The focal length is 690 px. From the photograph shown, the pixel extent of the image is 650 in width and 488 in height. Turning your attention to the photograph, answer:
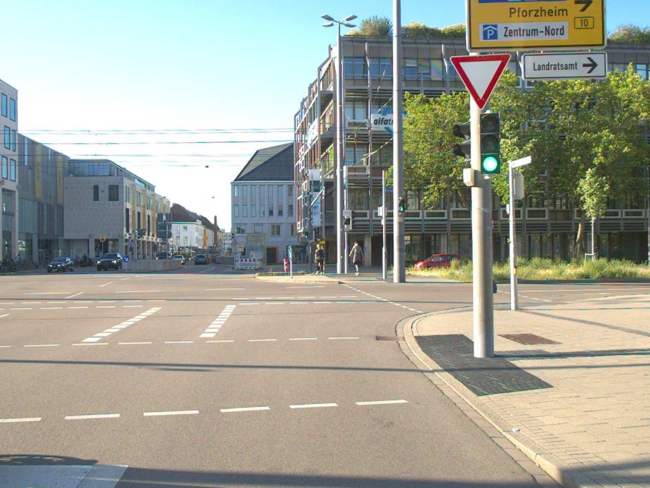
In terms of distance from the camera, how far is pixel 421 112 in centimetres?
5545

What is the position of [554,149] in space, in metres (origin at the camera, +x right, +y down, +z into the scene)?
(19.27, -7.60, 58.16)

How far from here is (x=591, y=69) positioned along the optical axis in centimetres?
954

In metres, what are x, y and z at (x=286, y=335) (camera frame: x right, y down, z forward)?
(-0.67, 1.53, 11.98)

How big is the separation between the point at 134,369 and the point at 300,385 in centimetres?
228

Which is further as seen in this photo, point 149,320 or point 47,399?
point 149,320

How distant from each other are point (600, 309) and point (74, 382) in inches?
508

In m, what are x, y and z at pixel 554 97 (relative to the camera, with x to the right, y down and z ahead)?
(20.81, -12.70, 62.87)

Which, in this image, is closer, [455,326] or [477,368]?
[477,368]

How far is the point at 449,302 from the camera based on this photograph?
1990 centimetres

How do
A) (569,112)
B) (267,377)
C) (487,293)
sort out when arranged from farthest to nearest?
(569,112), (487,293), (267,377)

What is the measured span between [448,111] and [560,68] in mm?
45814

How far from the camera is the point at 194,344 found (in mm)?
10837

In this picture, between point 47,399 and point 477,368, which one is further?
point 477,368

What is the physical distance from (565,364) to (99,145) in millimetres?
29901

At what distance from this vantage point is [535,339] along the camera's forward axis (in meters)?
11.7

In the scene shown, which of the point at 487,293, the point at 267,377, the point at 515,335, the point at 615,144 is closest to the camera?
the point at 267,377

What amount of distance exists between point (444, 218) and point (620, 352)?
56408mm

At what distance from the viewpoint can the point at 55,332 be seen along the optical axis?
12.3 meters

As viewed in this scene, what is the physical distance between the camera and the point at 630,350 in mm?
9896

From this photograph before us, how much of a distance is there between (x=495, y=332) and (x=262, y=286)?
14.8m

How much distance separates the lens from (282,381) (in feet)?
25.8

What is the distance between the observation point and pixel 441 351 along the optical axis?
10342mm
